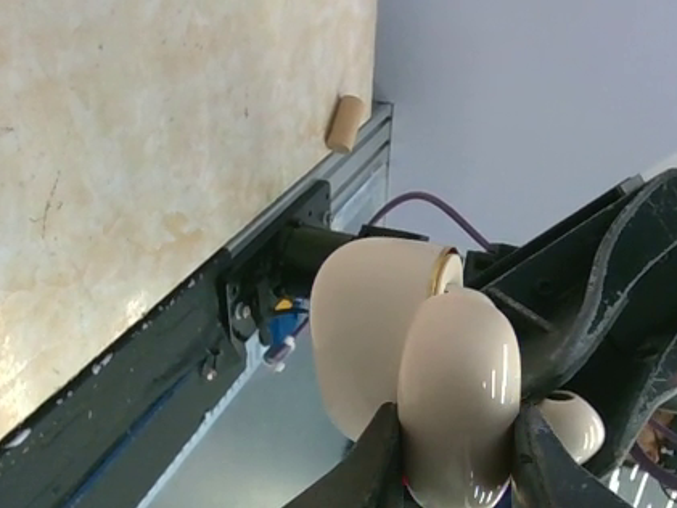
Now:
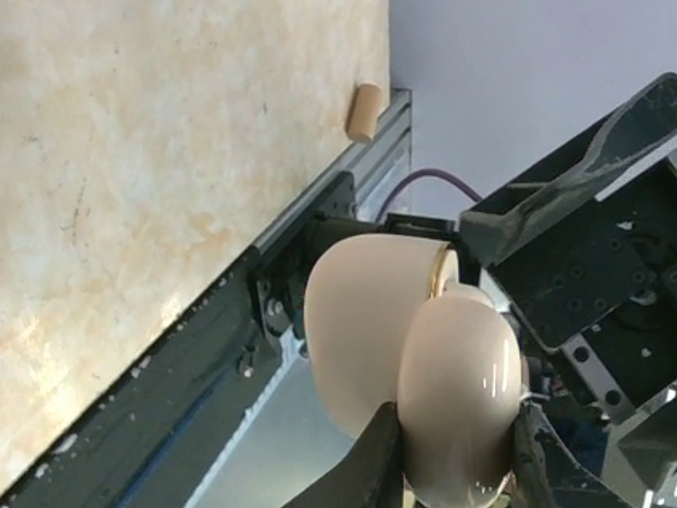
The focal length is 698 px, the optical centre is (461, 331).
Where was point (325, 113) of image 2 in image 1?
[305, 121]
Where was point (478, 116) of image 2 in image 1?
[457, 135]
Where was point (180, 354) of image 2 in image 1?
[143, 353]
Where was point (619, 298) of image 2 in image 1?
moved
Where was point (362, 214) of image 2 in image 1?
[336, 224]
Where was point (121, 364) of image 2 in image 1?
[82, 360]
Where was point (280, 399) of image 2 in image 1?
[241, 403]
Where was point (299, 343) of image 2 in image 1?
[265, 348]
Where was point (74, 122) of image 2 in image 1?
[53, 115]
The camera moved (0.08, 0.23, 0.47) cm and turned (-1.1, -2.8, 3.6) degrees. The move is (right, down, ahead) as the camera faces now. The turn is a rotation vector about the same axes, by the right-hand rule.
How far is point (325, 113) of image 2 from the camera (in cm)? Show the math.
Match in image 1: (305, 121)
Lens distortion: small
Without the rotation = (305, 121) rotated by (1.1, 2.8, -3.6) degrees = (326, 118)
Shift in y = 118 - 113 = 5 px, too small to triangulate
Depth by eye ≈ 59.6 cm
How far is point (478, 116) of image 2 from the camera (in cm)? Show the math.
Match in image 1: (457, 135)
Lens distortion: small
Without the rotation = (457, 135) rotated by (1.1, 2.8, -3.6) degrees = (478, 120)
Shift in y = 120 - 116 = 4 px, too small to triangulate
Depth by eye ≈ 81.2 cm
